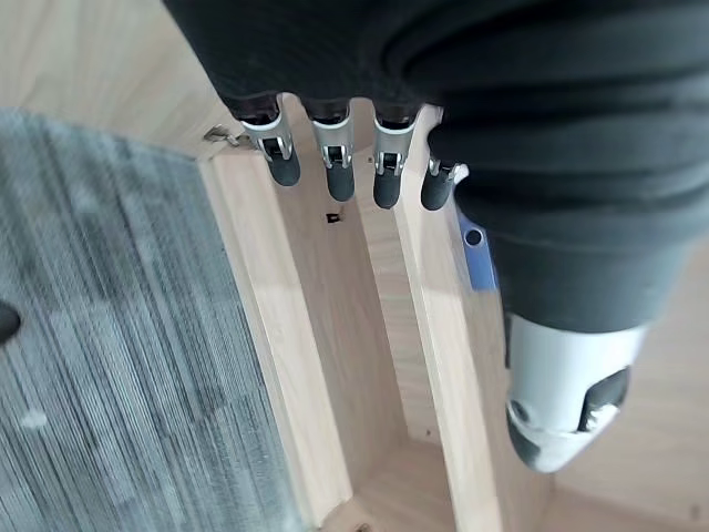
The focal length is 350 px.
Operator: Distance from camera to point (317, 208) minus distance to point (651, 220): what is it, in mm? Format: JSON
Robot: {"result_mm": 712}
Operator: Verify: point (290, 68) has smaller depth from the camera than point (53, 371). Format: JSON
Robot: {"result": true}
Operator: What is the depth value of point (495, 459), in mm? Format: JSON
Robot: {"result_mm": 458}
